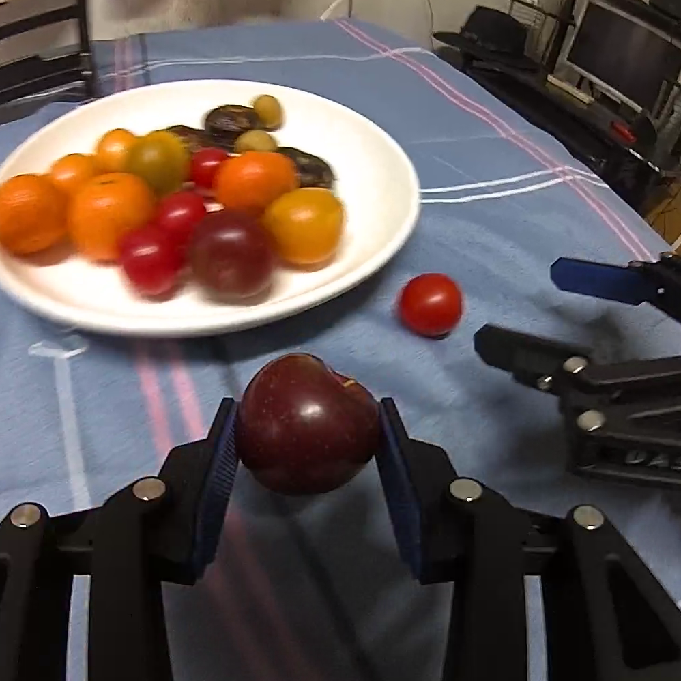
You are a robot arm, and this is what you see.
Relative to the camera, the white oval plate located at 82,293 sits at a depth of 0.181m.
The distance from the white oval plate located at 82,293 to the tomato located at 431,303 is 0.163m.
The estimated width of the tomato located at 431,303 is 0.030m.
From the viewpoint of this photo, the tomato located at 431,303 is 0.182m away.
